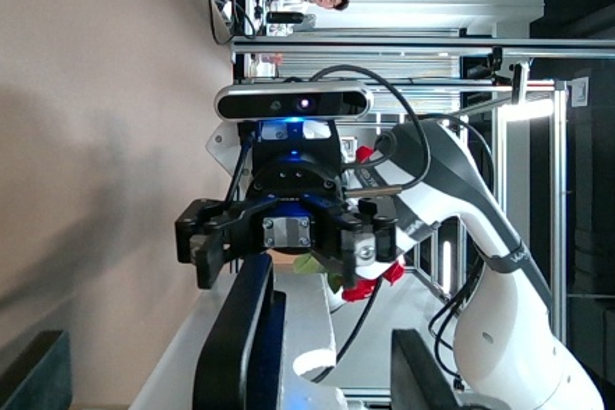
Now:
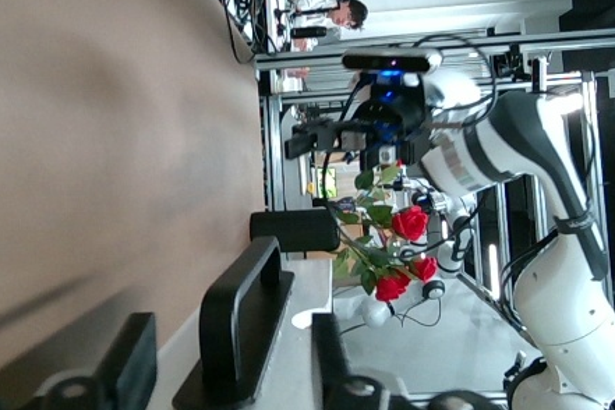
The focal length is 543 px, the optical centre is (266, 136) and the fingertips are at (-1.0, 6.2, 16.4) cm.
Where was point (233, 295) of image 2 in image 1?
[238, 357]
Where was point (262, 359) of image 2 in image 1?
out of view
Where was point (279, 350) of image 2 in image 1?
out of view
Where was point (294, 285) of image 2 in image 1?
[288, 311]
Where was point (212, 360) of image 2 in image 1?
out of view
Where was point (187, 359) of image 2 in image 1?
out of view
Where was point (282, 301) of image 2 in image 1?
[278, 338]
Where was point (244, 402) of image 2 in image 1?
out of view
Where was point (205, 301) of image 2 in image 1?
[202, 364]
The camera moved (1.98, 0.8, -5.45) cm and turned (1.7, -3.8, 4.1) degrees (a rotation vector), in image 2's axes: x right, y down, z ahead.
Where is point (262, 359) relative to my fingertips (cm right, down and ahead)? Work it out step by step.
Same point in image 1: out of view, so can't triangulate
Estimated depth ≈ 21.2 cm
Right of the camera = (x - centre x) * depth / focal length = (262 - 266) * 21.2 / 543 = -0.2 cm
Down from the camera = (y - centre y) * depth / focal length = (359 - 136) * 21.2 / 543 = 8.7 cm
From the fingertips = (right, down, depth) - fingertips = (-0.2, 8.7, 21.2) - (-1.0, 6.2, 16.4) = (0.8, 2.5, 4.8) cm
Between the fingers? no
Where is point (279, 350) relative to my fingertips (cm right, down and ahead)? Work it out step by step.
Same point in image 1: out of view, so can't triangulate
Estimated depth ≈ 22.2 cm
Right of the camera = (x - centre x) * depth / focal length = (279 - 266) * 22.2 / 543 = 0.5 cm
Down from the camera = (y - centre y) * depth / focal length = (350 - 136) * 22.2 / 543 = 8.7 cm
From the fingertips = (right, down, depth) - fingertips = (0.5, 8.7, 22.2) - (-1.0, 6.2, 16.4) = (1.5, 2.5, 5.8) cm
Between the fingers? no
